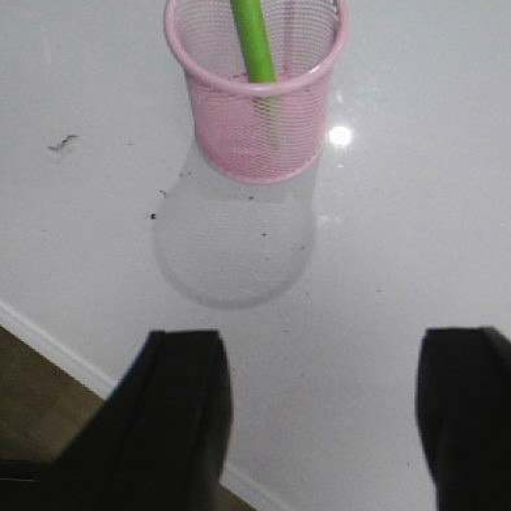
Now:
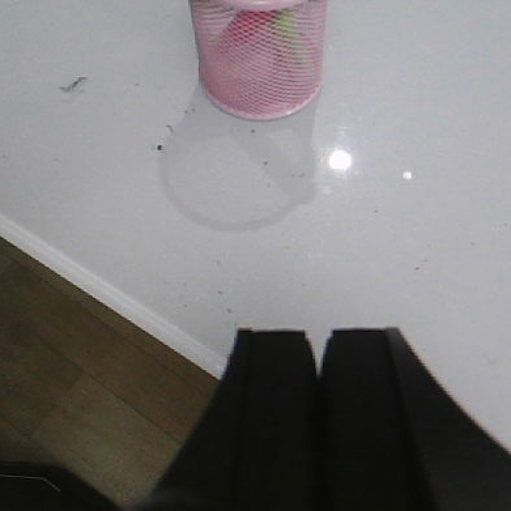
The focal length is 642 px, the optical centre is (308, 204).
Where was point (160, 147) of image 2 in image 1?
[153, 215]
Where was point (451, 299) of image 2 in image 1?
hidden
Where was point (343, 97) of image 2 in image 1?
[346, 158]
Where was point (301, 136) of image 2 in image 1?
[301, 203]
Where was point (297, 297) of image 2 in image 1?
[295, 387]
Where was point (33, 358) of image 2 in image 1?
[30, 356]
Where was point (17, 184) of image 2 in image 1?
[3, 258]
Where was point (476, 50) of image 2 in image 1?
[486, 104]
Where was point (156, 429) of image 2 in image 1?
hidden
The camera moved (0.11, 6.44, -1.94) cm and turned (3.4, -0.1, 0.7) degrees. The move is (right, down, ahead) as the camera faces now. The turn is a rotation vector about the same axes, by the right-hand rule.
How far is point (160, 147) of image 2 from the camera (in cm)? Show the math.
Match in image 1: (153, 215)
Lens distortion: small
Without the rotation = (153, 215) rotated by (-3.4, 0.1, -0.7) degrees = (154, 255)
Shift in y = 255 − 147 = 108 px
Pixels from centre = 255 − 204 = 51 px
Depth = (focal length × move down − pixels from centre × move ahead) ÷ shift = (642 × 6.44 − 51 × (-1.94)) ÷ 108 = (4134.48 − (-98.94)) ÷ 108 = 4233.42 ÷ 108 = 39.2 cm
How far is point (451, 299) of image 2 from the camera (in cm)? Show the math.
Match in image 1: hidden, so can't triangulate
Estimated depth ≈ 35.3 cm
